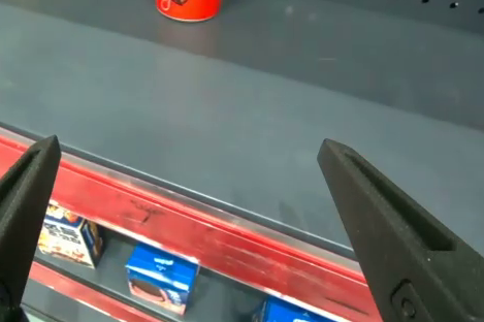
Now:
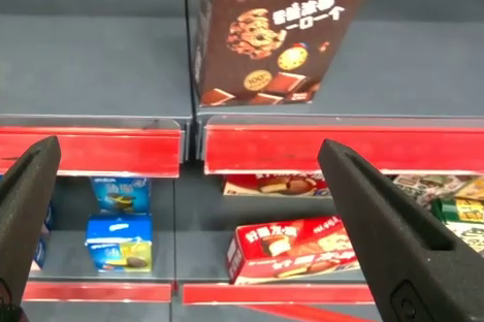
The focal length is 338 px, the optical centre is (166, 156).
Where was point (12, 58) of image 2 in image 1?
[320, 145]
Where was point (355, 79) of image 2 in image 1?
out of view
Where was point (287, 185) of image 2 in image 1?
hidden
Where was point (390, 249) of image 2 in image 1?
on the gripper
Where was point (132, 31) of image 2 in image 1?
[448, 142]
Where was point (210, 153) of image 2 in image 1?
out of view
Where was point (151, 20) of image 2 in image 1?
[467, 131]
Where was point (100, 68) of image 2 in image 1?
[424, 186]
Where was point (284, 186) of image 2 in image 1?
hidden
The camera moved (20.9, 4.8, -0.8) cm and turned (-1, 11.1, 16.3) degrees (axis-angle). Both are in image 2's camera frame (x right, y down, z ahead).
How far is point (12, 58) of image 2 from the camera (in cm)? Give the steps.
Match in image 1: (320, 145)
Lens distortion: small
Corrected for the turn = (320, 145) rotated by (1, -11.1, -16.3) degrees = (238, 109)
Parallax in x = 238 - 12 = 226 px
Pixels from centre = 238 - 166 = 72 px
Depth = (focal length * move right - pixels from centre * move ahead) / parallax = (338 * 20.9 - 72 * (-0.8)) / 226 = (7064.2 - (-57.6)) / 226 = 7121.8 / 226 = 31.5 cm
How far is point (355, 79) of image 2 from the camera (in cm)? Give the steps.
Match in image 1: out of view, so can't triangulate
Depth ≈ 28.5 cm
